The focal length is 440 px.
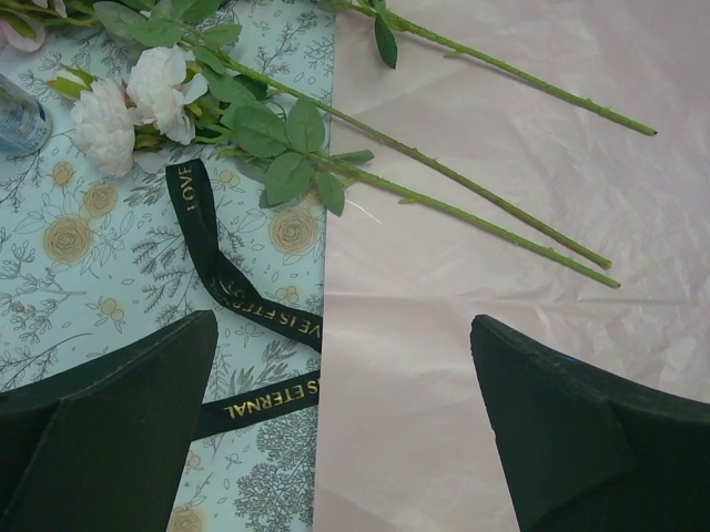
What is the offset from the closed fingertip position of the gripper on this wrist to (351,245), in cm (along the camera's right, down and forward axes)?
(0.5, -3.7, 19.5)

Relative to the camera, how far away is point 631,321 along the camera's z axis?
343 mm

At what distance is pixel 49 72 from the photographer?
366 millimetres

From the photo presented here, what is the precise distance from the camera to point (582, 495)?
0.260ft

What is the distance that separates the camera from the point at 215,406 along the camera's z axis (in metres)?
0.330

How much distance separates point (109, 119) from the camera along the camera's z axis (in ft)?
0.997

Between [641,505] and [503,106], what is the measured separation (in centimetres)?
35.7

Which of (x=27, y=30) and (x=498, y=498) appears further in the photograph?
(x=27, y=30)

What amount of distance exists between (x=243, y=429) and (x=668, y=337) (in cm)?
34.2

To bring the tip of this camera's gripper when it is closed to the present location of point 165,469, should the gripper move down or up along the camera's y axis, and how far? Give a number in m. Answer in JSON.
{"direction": "down", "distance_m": 0.032}

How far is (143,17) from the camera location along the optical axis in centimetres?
33.2

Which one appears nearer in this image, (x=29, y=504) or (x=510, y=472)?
(x=29, y=504)

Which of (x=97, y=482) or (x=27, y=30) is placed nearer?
(x=97, y=482)

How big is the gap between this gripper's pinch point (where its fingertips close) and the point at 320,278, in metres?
0.199

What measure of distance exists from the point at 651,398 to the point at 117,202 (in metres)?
0.374

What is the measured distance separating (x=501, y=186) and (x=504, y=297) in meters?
0.091

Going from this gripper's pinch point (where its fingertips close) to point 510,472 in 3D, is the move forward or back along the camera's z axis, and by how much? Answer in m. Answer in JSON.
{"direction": "back", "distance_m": 0.036}

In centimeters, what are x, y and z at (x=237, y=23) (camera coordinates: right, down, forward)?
(-9.4, -21.4, 37.4)

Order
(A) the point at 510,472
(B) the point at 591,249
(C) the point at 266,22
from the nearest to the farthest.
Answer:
1. (A) the point at 510,472
2. (B) the point at 591,249
3. (C) the point at 266,22

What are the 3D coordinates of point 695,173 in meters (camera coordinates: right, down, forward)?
(0.292, -0.081, 0.360)

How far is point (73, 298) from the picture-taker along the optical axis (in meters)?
0.342

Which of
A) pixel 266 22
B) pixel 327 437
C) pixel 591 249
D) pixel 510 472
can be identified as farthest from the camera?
pixel 266 22

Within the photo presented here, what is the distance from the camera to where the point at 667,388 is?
0.337 meters

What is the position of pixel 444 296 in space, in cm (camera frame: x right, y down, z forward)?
(7.7, 2.1, 34.2)

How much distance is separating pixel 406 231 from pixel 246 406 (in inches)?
7.24

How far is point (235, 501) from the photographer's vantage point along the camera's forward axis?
0.324m
